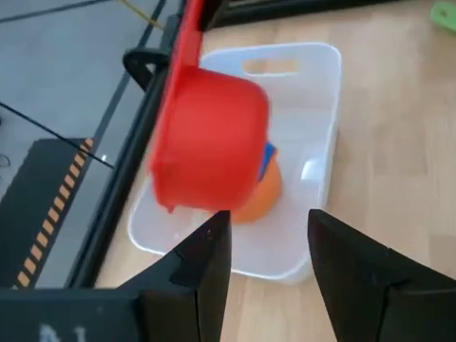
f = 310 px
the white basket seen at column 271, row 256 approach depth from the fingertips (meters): 0.130
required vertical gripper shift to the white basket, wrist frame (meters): 0.102 down
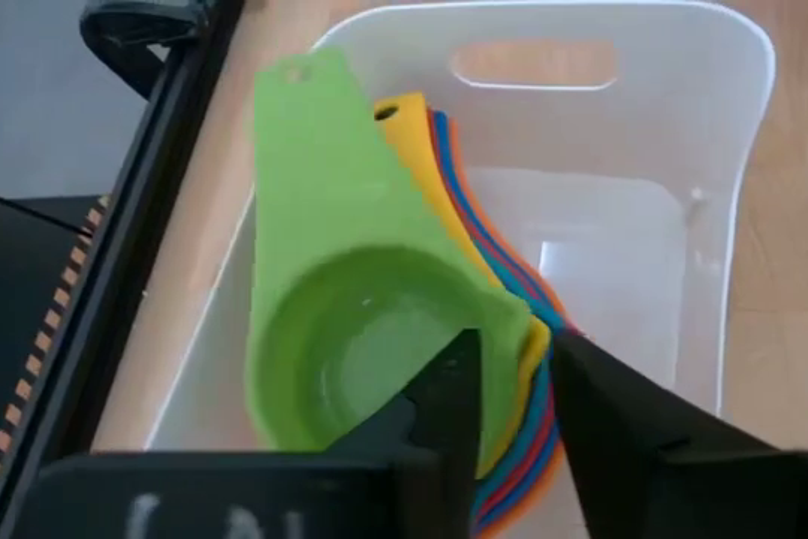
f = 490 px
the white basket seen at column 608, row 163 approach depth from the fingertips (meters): 0.102
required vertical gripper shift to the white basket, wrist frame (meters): 0.031 up
